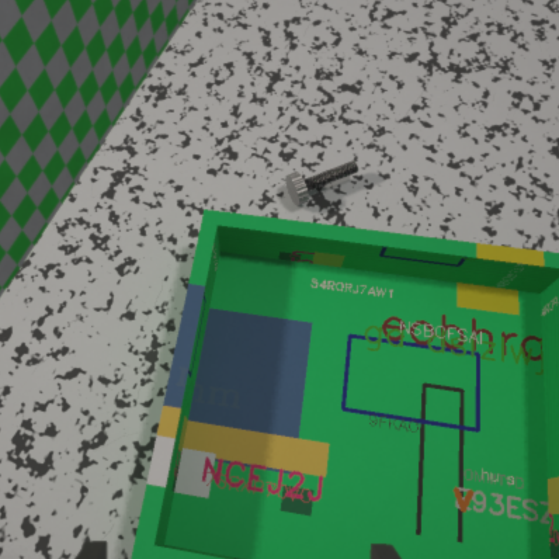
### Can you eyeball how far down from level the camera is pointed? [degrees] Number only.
66

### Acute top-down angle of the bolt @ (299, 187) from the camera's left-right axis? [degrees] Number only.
25

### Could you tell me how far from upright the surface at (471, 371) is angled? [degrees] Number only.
90

